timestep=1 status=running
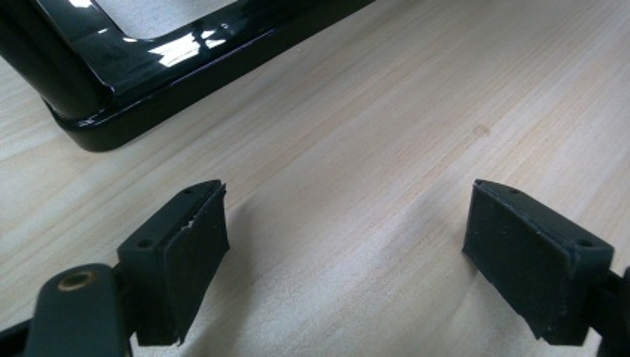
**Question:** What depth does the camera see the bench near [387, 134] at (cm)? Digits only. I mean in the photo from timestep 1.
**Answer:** 12.4

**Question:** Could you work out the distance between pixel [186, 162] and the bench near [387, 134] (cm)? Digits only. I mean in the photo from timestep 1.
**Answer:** 7.6

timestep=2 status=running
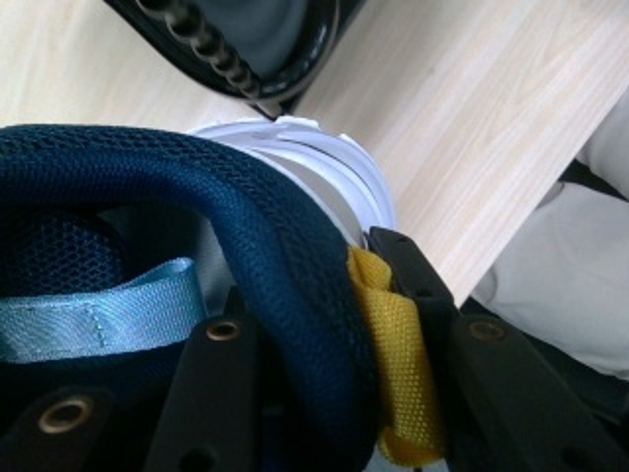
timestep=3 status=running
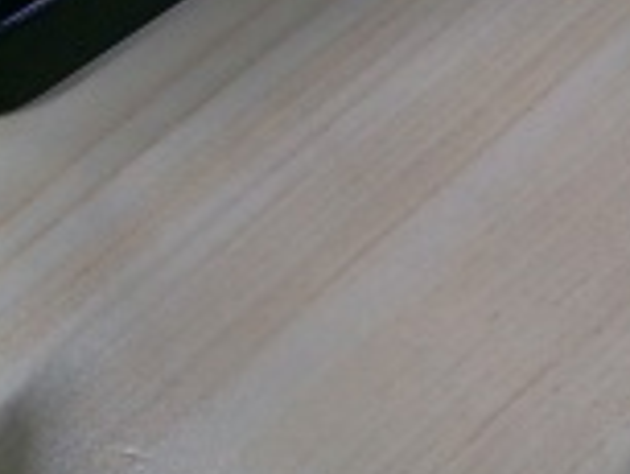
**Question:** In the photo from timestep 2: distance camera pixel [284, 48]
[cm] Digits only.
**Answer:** 30.4

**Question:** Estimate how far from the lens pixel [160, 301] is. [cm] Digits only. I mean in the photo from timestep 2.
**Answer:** 9.9

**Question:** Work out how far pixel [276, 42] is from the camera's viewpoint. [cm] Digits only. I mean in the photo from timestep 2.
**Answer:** 30.2

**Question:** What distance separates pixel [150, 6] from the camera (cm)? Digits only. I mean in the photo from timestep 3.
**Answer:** 12.7

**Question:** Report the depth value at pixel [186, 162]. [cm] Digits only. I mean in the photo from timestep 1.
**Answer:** 11.7

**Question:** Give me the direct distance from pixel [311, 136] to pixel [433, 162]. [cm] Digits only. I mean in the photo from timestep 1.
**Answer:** 4.6

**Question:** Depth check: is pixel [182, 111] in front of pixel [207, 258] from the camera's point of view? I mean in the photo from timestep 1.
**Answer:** no

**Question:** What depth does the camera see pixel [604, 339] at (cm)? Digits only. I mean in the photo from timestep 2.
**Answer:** 49.3

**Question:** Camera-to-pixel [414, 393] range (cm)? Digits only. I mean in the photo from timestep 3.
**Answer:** 10.2

